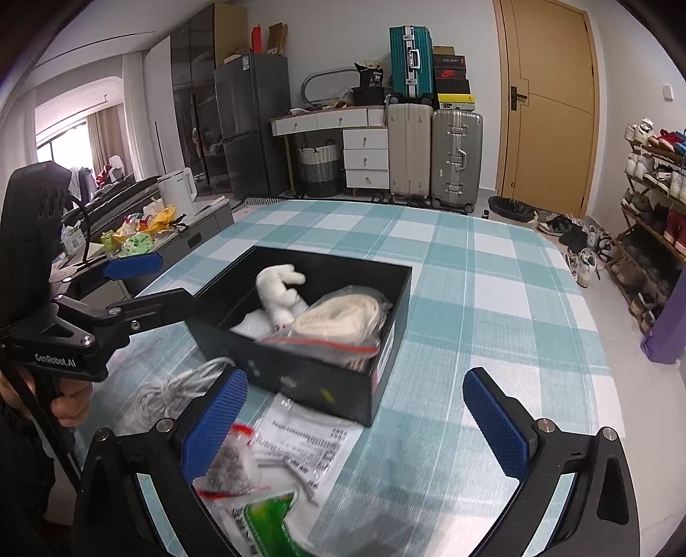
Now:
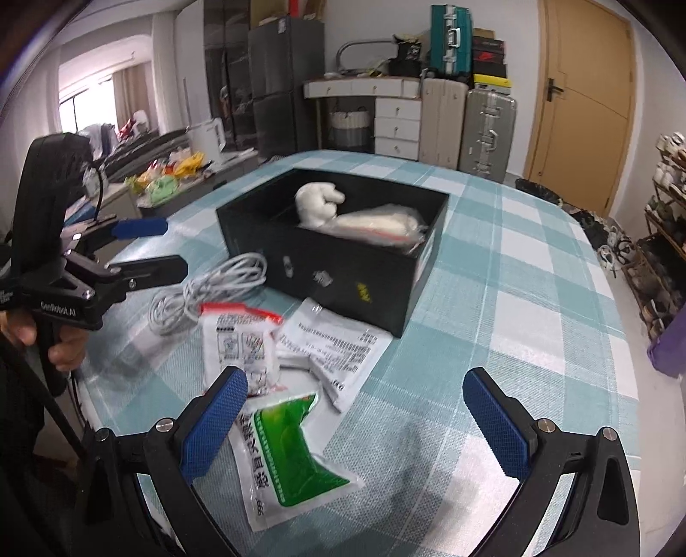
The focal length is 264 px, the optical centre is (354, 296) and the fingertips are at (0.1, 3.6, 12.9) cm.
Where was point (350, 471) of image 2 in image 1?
[334, 552]
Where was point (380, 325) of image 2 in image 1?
[349, 417]
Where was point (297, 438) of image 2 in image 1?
[283, 532]
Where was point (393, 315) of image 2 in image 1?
[359, 411]
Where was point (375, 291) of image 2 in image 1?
[338, 393]
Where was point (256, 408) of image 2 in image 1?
[245, 503]
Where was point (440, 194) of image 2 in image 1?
[402, 267]
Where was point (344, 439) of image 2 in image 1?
[325, 526]
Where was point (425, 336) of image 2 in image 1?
[395, 421]
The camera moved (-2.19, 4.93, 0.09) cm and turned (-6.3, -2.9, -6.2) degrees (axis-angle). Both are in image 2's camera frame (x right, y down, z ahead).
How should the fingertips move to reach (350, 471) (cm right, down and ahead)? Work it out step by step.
In image 1: (334, 552)
Lens distortion: too large to triangulate
Estimated depth ≈ 11.7 cm
Right of the camera ≈ -0.2 cm
Down from the camera ≈ 9.3 cm
Offset = (right, down, depth) - fingertips = (-0.2, 9.3, 11.7) - (0.1, 3.6, 12.9) = (-0.3, 5.7, -1.2) cm
Between the fingers? no
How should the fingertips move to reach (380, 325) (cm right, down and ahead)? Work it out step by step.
In image 1: (349, 417)
Lens distortion: too large to triangulate
Estimated depth ≈ 18.8 cm
Right of the camera = (x - centre x) · depth / focal length = (380 - 354) · 18.8 / 264 = 1.9 cm
Down from the camera = (y - centre y) · depth / focal length = (325 - 296) · 18.8 / 264 = 2.1 cm
Offset = (right, down, depth) - fingertips = (1.9, 2.1, 18.8) - (0.1, 3.6, 12.9) = (1.8, -1.5, 5.9) cm
Between the fingers? no
